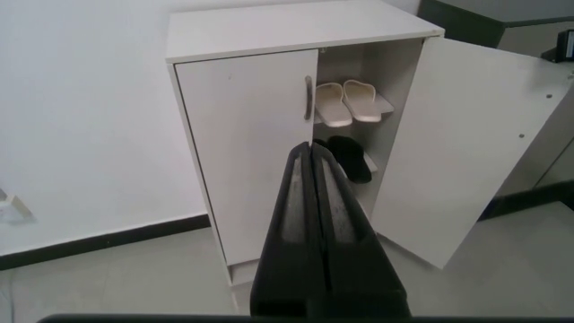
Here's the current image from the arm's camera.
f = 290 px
estimated 3D distance, point (532, 199) to point (177, 258) = 155 cm
point (448, 70) z-depth = 59 cm
point (59, 58) depth value = 67 cm
point (186, 244) distance to camera = 111 cm
point (262, 31) camera depth = 55 cm
measured depth of point (177, 258) = 107 cm
point-to-point distance point (262, 31)–point (59, 58) = 49 cm
